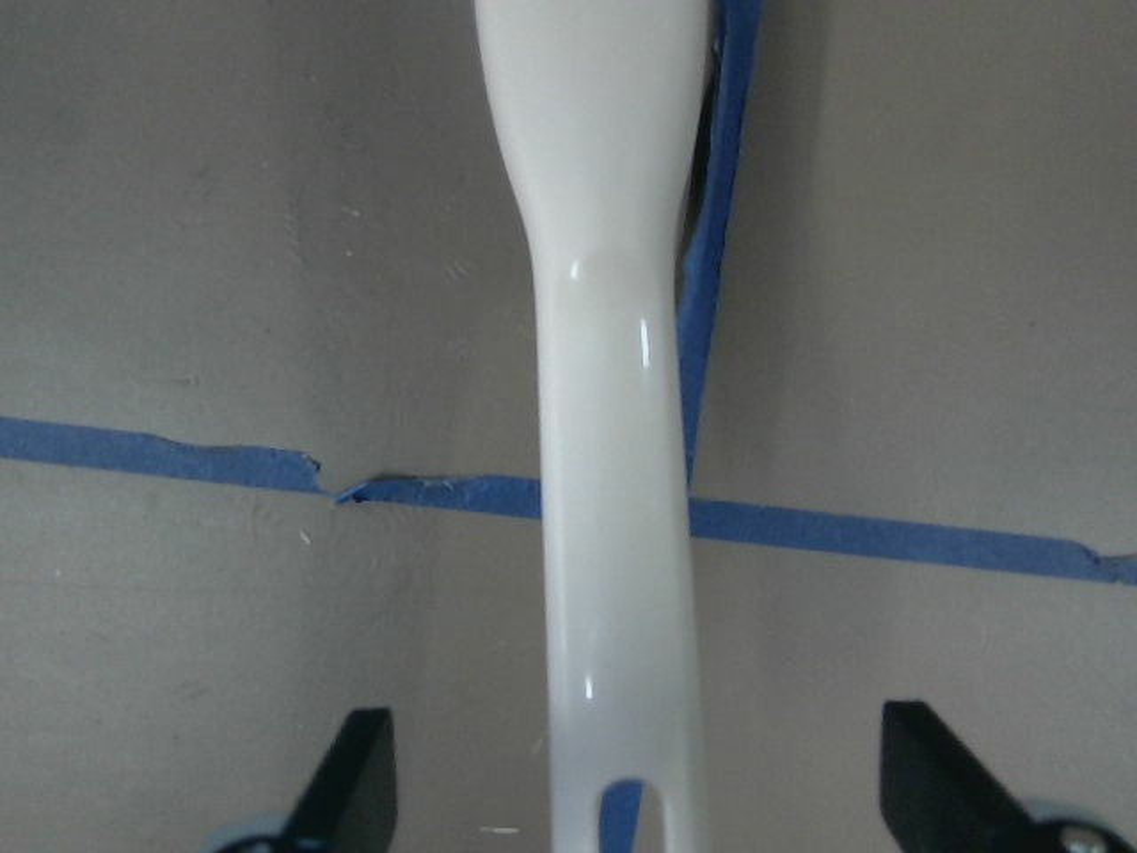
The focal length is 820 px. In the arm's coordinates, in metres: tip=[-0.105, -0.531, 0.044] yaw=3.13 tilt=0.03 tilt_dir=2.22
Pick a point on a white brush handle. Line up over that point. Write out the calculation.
White brush handle: pixel (594, 80)
Going straight down, the gripper lands at: (634, 730)
Offset right in the image ≈ -0.007 m
Offset up in the image ≈ 0.116 m
Image right, in the arm's axes = (cos(yaw), sin(yaw)) = (cos(3.13), sin(3.13)) = (-1.000, 0.012)
Image up, in the arm's axes = (-sin(yaw), cos(yaw)) = (-0.012, -1.000)
Move = offset right × image right + offset up × image up = -0.007 × (-1.000, 0.012) + 0.116 × (-0.012, -1.000) = (0.006, -0.116) m
Target = tip + move = (-0.105, -0.531) + (0.006, -0.116) = (-0.099, -0.647) m
Length of the move = √(0.006² + (-0.116)²) = 0.116 m
Lined up to begin with (within 0.02 m)? 0.116 ≥ 0.02, so no
